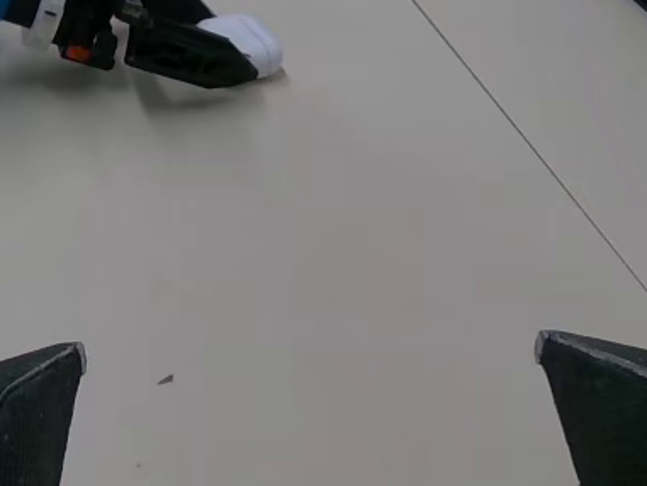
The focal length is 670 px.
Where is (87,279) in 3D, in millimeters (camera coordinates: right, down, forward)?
(-98, 15, 268)

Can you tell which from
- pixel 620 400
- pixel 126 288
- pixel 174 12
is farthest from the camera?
pixel 174 12

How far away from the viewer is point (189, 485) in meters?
0.214

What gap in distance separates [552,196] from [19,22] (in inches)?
11.53

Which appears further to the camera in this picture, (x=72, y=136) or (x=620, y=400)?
(x=72, y=136)

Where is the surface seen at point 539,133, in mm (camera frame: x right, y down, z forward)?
(126, -64, 408)

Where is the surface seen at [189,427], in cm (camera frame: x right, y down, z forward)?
(-4.8, 6.5, 22.9)

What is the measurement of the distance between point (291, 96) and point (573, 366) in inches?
12.21

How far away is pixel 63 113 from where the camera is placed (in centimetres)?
33.7

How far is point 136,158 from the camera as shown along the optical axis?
322 mm

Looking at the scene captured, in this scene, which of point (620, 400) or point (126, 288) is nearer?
point (620, 400)

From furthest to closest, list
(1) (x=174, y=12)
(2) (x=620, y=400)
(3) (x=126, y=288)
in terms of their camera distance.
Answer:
(1) (x=174, y=12)
(3) (x=126, y=288)
(2) (x=620, y=400)

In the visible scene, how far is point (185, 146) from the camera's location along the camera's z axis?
336 millimetres

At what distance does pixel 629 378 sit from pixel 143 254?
0.230 metres

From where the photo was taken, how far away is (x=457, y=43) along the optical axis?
18.21 inches

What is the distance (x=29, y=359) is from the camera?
0.086m

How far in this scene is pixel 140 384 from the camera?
0.237 meters

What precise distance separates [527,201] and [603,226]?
0.041 m

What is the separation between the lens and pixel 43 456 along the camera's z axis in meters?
0.080

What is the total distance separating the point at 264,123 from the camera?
361 mm

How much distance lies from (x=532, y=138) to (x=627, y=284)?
109mm

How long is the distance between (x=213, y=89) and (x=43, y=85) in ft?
0.302

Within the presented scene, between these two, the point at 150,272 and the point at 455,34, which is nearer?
the point at 150,272
